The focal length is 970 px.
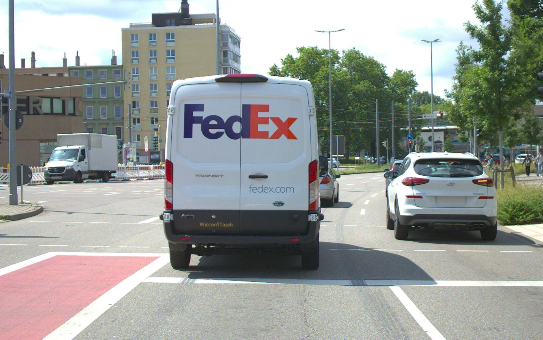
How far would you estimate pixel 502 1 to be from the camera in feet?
91.0

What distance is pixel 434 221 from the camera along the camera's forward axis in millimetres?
17054

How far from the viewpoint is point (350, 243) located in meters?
17.1

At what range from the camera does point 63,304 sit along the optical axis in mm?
10007

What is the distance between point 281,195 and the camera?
38.3ft

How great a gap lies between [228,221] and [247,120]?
1240 mm

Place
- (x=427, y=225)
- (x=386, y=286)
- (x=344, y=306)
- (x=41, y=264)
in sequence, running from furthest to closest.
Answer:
(x=427, y=225) > (x=41, y=264) > (x=386, y=286) > (x=344, y=306)

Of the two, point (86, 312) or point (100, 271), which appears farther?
point (100, 271)

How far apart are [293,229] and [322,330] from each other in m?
3.08

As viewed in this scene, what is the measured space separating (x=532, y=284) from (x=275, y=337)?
15.2 feet

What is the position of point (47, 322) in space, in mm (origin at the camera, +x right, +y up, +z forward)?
(-2033, -1408, 8845)

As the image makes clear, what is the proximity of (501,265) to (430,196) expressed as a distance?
144 inches

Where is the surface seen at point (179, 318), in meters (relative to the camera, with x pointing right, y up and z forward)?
(-0.85, -1.41, 9.08)

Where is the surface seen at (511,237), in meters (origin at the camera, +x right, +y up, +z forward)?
(4.71, -1.37, 18.90)

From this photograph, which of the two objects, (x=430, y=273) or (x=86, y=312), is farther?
(x=430, y=273)

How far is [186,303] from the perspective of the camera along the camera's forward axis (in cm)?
1018

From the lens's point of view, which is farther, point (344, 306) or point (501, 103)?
point (501, 103)

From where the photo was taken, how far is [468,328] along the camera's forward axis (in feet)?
28.5

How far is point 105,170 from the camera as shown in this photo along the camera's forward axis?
2394 inches

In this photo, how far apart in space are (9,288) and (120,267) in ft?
7.56

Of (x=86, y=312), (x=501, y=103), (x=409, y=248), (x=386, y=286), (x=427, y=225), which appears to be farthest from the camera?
(x=501, y=103)

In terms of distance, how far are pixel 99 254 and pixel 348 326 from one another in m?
6.99

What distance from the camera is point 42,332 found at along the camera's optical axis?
8387 mm
